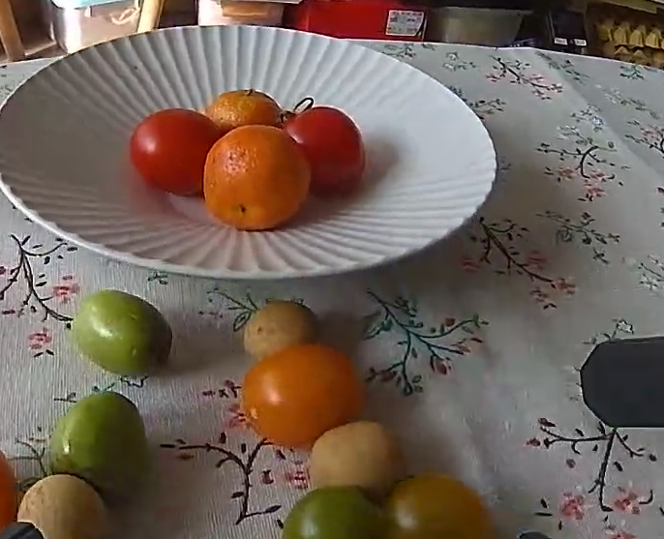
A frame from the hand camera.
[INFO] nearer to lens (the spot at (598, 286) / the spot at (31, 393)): spot at (31, 393)
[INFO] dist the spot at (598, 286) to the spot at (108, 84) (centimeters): 24.4
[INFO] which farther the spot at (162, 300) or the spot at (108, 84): spot at (108, 84)
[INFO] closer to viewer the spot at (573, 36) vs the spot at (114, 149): spot at (114, 149)
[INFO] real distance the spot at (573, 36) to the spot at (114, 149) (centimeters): 118.7
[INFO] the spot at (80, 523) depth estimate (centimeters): 16.9
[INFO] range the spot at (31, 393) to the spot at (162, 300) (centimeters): 6.0
